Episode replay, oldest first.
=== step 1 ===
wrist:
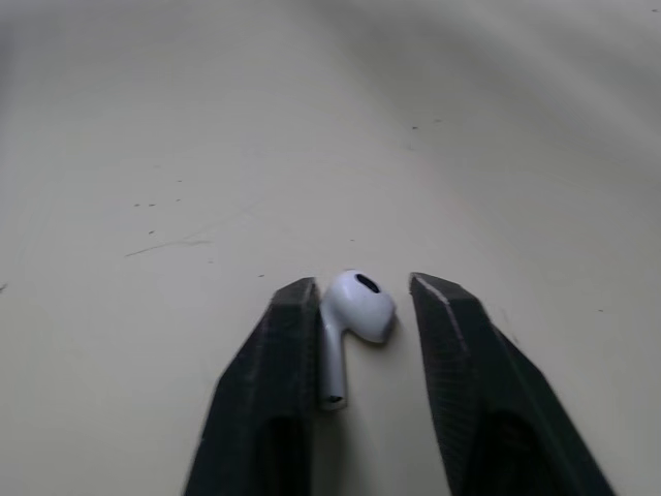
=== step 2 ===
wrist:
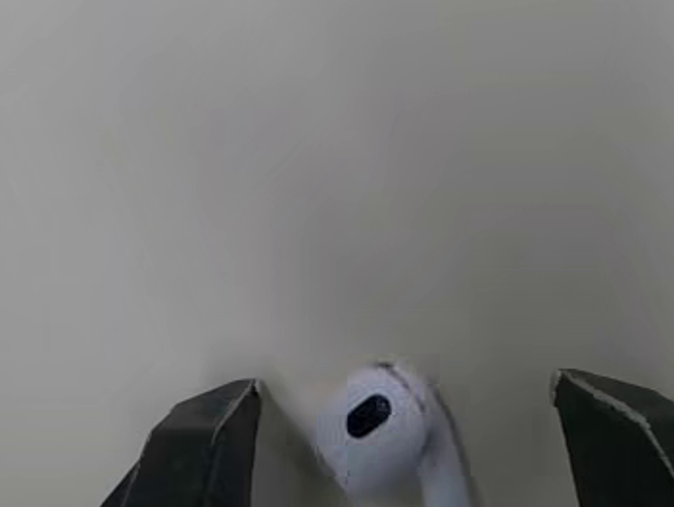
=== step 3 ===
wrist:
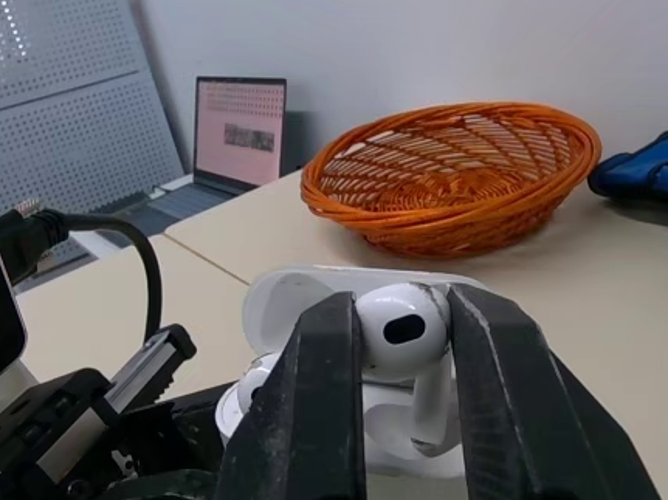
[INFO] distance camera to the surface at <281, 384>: 7.2 centimetres
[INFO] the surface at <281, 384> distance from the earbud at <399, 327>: 2.6 centimetres
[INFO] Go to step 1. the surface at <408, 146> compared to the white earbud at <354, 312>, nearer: the white earbud at <354, 312>
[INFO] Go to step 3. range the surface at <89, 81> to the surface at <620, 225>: 116.8 centimetres
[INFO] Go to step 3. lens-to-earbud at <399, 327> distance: 9.3 centimetres
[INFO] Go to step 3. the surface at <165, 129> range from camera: 143.9 centimetres
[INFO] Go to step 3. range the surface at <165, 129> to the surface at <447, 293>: 143.5 centimetres
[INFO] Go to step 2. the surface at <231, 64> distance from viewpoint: 9.7 centimetres
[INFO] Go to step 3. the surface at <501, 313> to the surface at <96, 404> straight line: 11.7 centimetres
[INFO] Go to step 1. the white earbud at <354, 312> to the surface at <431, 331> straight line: 1.8 centimetres
